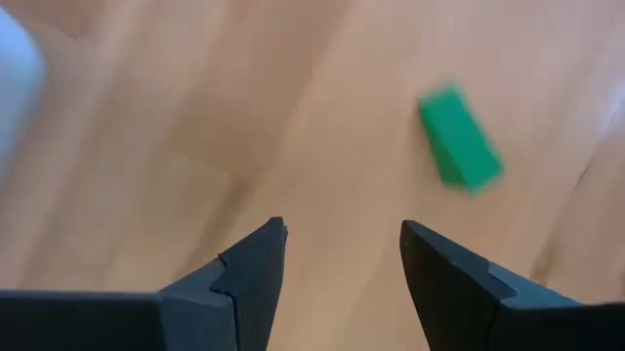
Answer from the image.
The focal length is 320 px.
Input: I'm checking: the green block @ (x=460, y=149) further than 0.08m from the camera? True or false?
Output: true
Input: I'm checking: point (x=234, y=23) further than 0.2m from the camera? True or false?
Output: false
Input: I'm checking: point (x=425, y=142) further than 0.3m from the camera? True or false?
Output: false
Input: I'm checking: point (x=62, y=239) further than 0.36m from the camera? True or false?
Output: false
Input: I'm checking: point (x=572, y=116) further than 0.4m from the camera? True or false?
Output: false
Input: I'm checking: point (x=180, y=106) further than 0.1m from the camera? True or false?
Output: true
